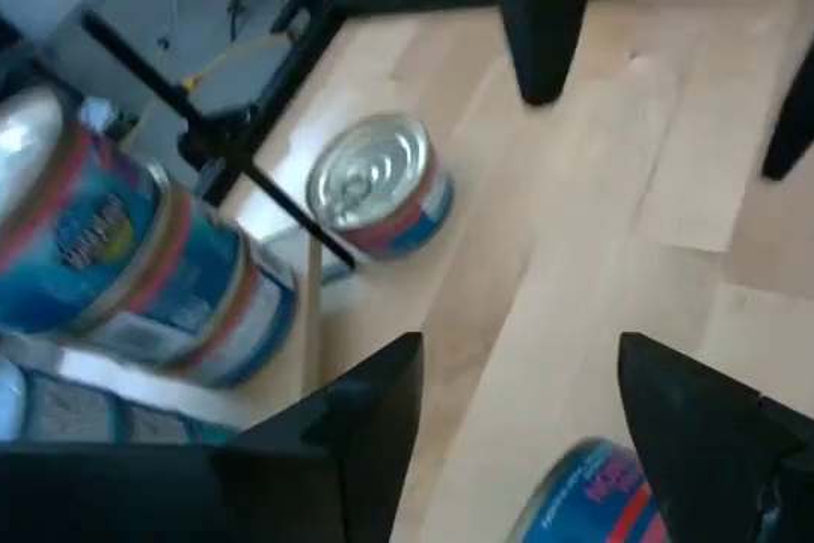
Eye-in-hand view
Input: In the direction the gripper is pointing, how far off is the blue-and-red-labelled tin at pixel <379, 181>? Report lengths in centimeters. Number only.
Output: 19.3
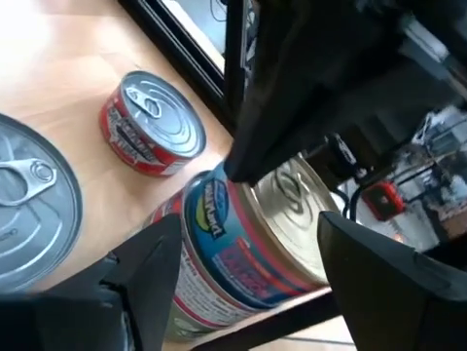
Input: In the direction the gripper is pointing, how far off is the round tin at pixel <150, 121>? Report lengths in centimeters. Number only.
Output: 14.6
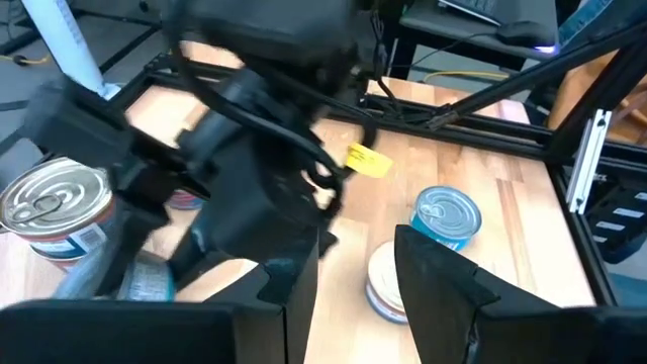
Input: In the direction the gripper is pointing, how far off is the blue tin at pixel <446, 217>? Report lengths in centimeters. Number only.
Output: 28.3
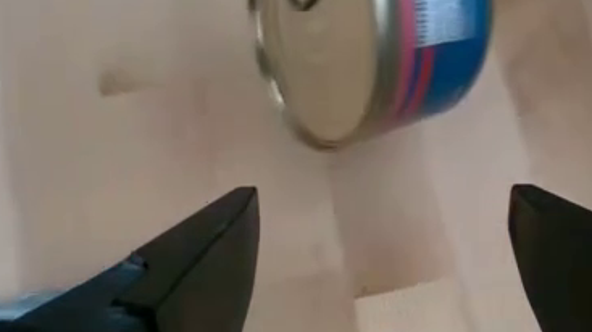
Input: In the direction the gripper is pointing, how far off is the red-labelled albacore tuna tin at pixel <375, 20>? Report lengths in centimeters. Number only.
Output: 3.8
